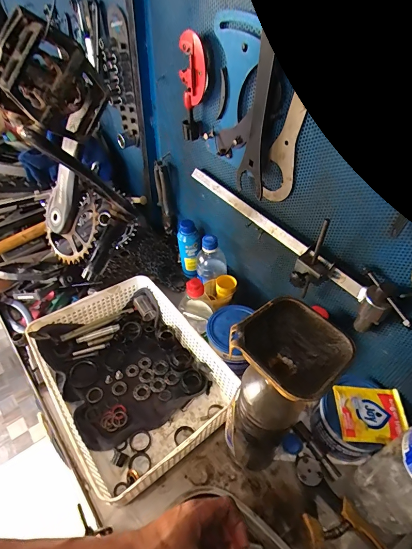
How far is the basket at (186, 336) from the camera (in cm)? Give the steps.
Edges: (85, 297), (167, 473)
Real span ≈ 33.6 cm
Apparent span = √((167 - 85)² + (473 - 297)²) = 194 px
Focal length ≈ 330 px
Distance = focal length × real span / apparent span = 330 × 33.6 / 194 = 57.2 cm
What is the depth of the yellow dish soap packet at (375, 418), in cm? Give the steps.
Edges: (338, 417), (406, 417)
Real span ≈ 10.0 cm
Apparent span = 406 - 338 = 68 px
Distance = focal length × real span / apparent span = 330 × 10.0 / 68 = 48.5 cm
